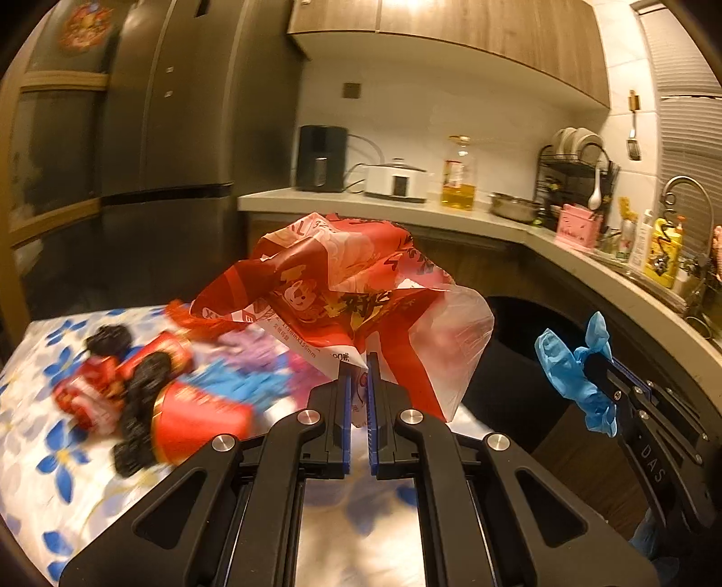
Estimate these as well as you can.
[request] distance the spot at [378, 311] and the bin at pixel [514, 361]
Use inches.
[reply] ~10.1 in
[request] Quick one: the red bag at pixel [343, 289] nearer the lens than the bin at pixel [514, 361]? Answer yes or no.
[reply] yes
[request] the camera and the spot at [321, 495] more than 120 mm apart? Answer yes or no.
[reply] yes
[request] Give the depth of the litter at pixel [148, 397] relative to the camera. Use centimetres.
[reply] The camera is 17.4 cm from the litter at pixel [148, 397].
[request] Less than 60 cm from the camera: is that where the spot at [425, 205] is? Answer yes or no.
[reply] no
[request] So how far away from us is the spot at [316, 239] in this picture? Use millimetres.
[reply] I'd estimate 119 mm.
